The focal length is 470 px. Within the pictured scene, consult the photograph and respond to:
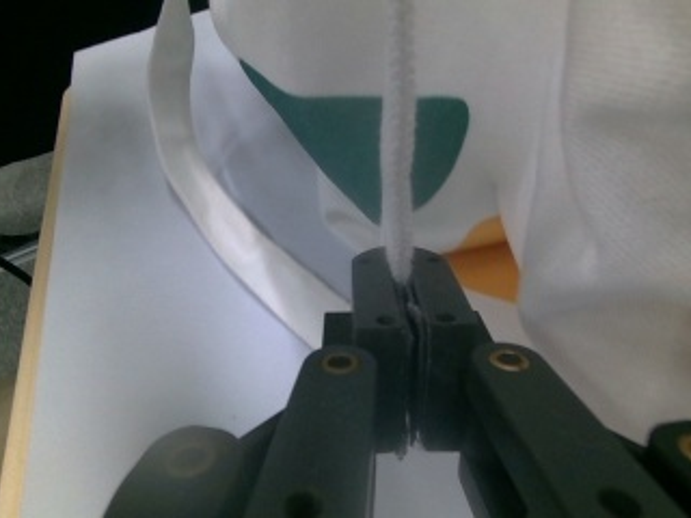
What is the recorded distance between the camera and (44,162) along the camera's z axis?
1.51m

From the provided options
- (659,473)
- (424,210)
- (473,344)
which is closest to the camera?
(659,473)

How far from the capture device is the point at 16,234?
132.8cm

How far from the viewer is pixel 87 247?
24.7 cm

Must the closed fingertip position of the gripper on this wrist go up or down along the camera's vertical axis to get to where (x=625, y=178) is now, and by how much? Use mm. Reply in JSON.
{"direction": "up", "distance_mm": 21}

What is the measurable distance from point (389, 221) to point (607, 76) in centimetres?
6.0

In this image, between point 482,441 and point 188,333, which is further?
point 188,333

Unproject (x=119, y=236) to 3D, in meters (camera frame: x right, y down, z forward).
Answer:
(-0.118, -0.012, 0.247)

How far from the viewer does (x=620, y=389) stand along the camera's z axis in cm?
13.1

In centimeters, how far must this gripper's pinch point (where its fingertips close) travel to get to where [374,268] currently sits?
1.3

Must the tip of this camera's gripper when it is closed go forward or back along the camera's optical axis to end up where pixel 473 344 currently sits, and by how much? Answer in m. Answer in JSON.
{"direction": "back", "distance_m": 0.029}

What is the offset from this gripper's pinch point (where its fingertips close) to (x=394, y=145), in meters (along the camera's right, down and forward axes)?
(0.001, -0.035, 0.004)

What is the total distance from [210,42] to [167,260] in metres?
0.20

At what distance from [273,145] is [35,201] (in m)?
1.44

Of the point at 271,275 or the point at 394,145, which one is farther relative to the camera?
the point at 271,275

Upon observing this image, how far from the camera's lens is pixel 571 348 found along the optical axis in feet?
0.46

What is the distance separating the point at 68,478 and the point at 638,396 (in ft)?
0.64

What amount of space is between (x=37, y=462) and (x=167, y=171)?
0.15m

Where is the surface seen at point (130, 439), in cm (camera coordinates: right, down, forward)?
(-8.1, 6.8, 17.9)

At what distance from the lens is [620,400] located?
5.14 inches

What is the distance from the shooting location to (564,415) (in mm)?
61

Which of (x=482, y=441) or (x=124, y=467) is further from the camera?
(x=124, y=467)

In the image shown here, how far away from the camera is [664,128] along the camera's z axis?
78mm

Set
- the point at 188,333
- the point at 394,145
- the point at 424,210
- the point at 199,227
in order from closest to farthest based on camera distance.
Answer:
the point at 394,145 < the point at 424,210 < the point at 188,333 < the point at 199,227

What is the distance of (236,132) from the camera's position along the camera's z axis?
0.28 m

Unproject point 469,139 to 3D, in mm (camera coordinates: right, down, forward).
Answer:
(38, -37, 142)

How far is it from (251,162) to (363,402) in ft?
0.72
